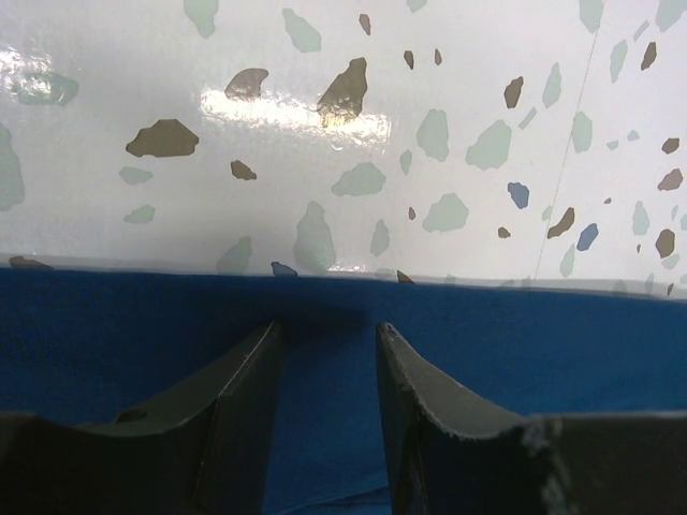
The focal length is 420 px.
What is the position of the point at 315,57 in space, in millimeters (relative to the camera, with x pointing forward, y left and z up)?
(131, 11, 64)

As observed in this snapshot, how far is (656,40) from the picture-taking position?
0.623 ft

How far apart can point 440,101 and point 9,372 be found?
165 millimetres

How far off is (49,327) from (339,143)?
106 millimetres

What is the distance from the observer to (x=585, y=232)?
0.209 metres

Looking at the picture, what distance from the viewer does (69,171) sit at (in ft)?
0.370

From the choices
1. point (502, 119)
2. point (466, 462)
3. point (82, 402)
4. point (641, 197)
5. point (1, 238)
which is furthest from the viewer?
point (641, 197)

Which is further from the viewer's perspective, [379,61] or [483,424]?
[379,61]

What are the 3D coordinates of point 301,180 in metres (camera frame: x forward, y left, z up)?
(0.141, 0.017, 0.027)

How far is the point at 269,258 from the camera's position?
0.144 meters

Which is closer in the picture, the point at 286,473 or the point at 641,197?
the point at 286,473

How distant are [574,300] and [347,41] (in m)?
0.165

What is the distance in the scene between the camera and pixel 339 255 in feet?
0.507

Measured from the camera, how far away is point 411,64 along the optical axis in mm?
145

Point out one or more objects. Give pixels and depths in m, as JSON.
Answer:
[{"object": "flat navy cloth", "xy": [537, 343], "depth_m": 0.209}]

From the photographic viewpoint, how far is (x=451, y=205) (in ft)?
0.555

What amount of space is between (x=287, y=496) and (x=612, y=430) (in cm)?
16.8

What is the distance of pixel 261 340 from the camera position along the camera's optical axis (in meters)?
0.119
